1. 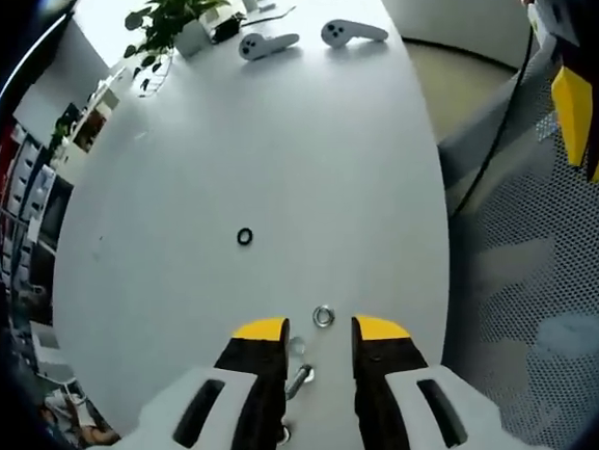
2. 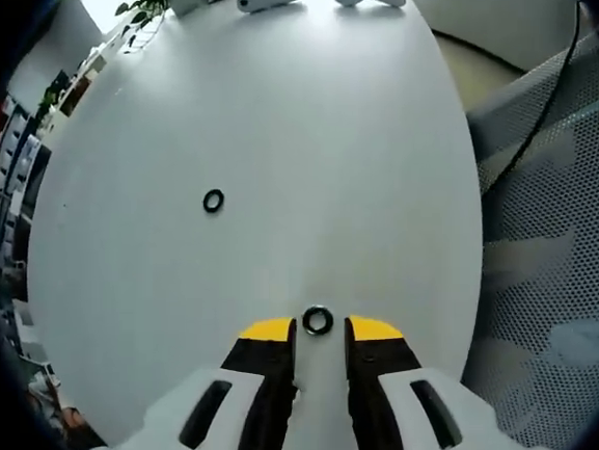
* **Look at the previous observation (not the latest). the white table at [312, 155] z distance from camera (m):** 0.246
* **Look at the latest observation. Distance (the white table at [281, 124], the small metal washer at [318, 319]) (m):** 0.153
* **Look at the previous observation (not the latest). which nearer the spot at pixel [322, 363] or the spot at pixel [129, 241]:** spot at pixel [322, 363]
